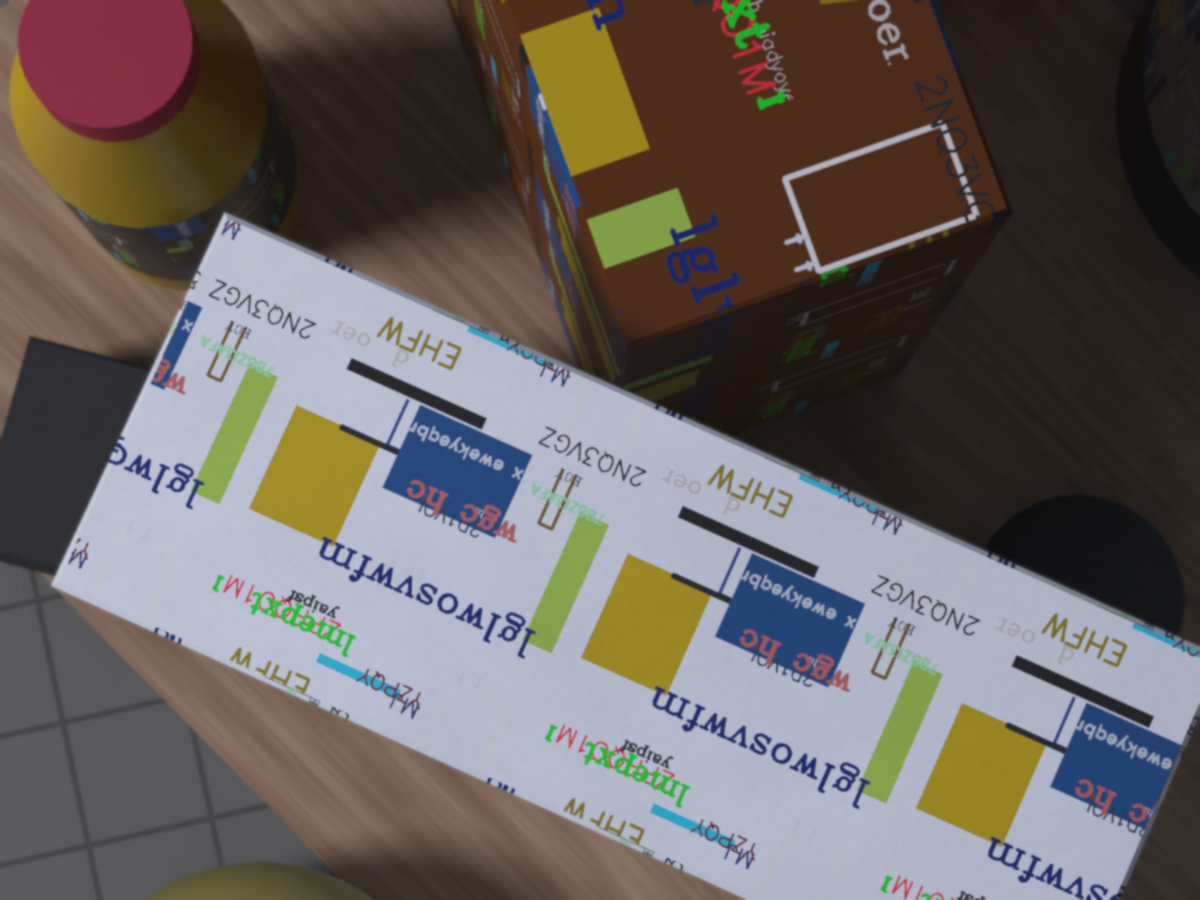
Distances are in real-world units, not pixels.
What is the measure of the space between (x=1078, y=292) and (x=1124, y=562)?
0.237 ft

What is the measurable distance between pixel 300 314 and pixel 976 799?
4.70 inches

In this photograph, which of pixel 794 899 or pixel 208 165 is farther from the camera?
pixel 208 165

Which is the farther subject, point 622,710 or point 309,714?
point 309,714

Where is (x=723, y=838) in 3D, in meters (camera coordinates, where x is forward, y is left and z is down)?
(0.506, -0.018, 0.055)

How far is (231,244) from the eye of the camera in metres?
0.515

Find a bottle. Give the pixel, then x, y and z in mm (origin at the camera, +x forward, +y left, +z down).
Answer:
(153,127), at (619, 78, -56)

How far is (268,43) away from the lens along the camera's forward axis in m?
0.748

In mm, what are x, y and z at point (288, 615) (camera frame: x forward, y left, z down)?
(509, 45, 24)

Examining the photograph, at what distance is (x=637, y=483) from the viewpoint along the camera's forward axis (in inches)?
20.14

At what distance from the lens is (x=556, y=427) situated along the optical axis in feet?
1.681

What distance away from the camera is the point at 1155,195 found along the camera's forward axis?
0.726m

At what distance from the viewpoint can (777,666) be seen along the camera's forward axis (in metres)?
0.509

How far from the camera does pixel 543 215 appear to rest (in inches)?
25.76

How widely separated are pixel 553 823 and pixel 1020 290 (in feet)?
0.483

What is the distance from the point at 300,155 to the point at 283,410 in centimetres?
24.0

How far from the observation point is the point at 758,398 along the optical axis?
0.683 meters

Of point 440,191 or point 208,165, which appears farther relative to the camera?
point 440,191
